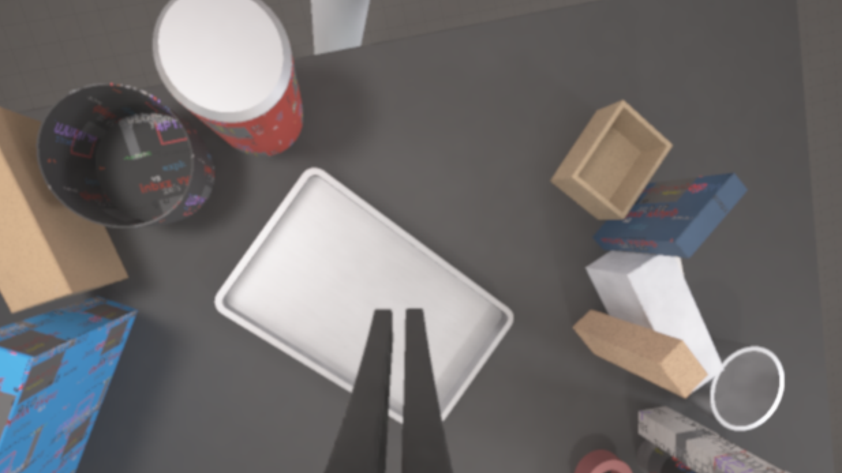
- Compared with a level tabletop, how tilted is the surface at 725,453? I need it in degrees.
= 90
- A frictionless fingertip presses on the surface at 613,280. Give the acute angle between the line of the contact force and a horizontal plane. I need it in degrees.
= 0
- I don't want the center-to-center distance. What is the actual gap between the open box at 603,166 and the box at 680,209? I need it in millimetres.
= 7
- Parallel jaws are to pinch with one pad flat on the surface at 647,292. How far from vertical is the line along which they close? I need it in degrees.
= 0
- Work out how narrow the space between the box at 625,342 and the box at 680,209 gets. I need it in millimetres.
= 58
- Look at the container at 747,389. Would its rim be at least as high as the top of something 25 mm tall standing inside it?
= Yes
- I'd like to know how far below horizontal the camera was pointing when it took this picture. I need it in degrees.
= 77
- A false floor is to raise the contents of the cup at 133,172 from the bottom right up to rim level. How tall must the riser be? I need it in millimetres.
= 58
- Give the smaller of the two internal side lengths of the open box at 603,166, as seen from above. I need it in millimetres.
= 54
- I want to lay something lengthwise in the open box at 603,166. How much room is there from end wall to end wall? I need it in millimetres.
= 69
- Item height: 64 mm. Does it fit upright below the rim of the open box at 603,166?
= No
